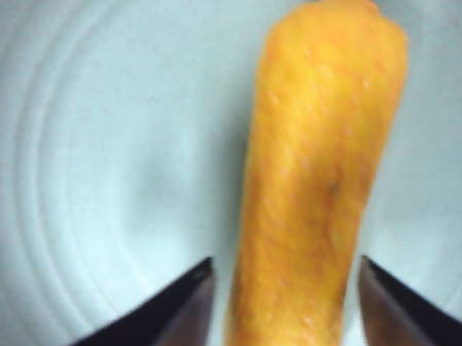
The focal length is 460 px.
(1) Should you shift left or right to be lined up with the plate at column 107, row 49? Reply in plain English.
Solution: Hmm, left.
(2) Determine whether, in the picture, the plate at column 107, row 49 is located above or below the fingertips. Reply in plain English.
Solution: In the picture, the plate at column 107, row 49 is above the fingertips.
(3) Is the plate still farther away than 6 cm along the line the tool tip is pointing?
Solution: nope
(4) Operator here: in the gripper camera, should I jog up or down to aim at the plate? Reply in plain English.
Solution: Camera frame says up.
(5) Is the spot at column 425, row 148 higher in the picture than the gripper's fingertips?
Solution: Yep.
